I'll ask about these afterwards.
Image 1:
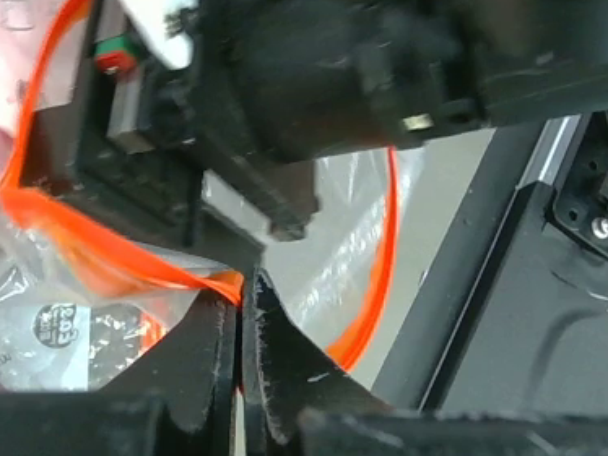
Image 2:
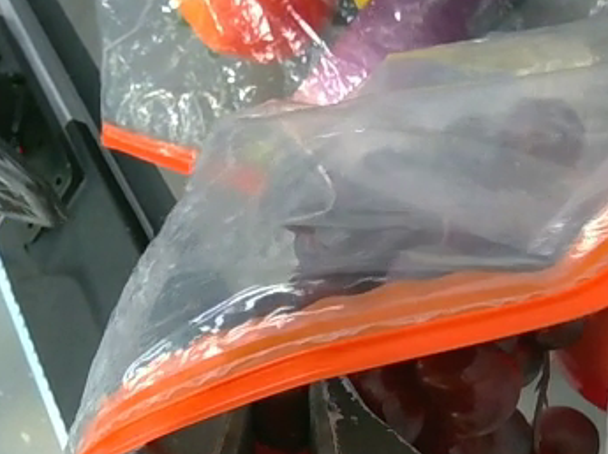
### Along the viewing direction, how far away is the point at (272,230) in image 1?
around 19.9 centimetres

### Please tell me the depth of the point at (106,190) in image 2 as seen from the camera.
around 42.8 centimetres

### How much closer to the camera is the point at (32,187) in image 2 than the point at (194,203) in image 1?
2.5 centimetres

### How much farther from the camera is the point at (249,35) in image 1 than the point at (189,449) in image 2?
6.4 centimetres

